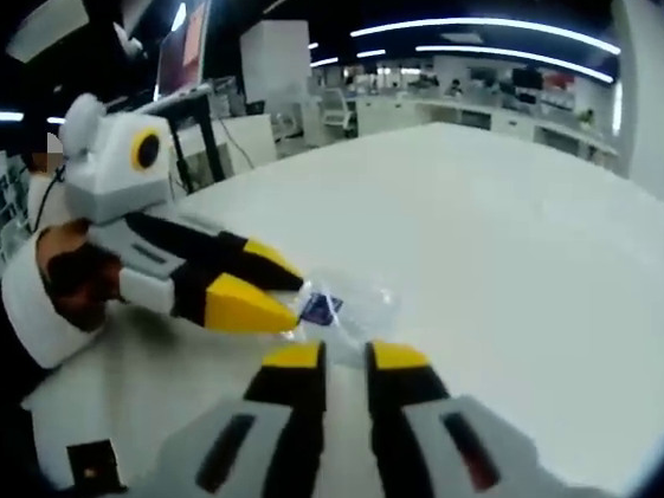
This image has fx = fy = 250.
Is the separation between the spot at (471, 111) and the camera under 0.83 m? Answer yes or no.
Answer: no
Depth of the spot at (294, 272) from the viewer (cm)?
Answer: 15.8 cm
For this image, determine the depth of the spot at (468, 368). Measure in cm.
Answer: 10.8 cm
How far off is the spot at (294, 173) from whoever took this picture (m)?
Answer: 0.388 m
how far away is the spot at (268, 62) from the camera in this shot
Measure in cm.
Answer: 321.3 cm
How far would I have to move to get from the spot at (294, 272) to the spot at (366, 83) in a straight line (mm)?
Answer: 5046 mm
